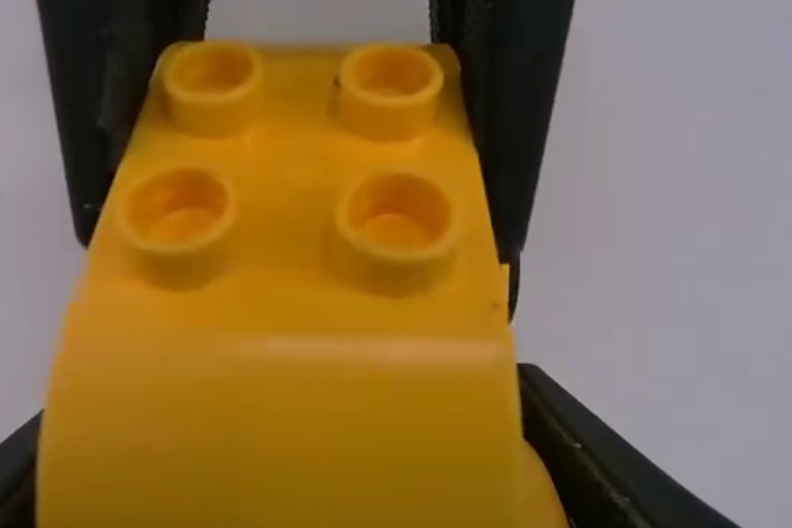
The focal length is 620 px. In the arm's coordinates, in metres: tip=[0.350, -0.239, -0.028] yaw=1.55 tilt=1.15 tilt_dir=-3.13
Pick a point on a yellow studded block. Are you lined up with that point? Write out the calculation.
Yellow studded block: pixel (286, 377)
Spot straight below the gripper: (309, 405)
Gap right in the picture: about 0.002 m
Gap up in the picture: about -0.016 m, ignoring height (the point only appears above the landing spot because of the viewpoint)
Picture right, in the arm's axes = (cos(yaw), sin(yaw)) = (cos(1.55), sin(1.55)) = (0.021, 1.000)
Picture up, in the arm's axes = (-sin(yaw), cos(yaw)) = (-1.000, 0.021)
Move = gap right * picture right + gap up * picture up = 0.002 * (0.021, 1.000) + (-0.016) * (-1.000, 0.021) = (0.016, 0.002) m
New position = tip + move = (0.350, -0.239) + (0.016, 0.002) = (0.366, -0.237) m
Length of the move = sqrt(0.016^2 + 0.002^2) = 0.016 m
Lined up (within 0.02 m)? 0.016 < 0.02, so yes
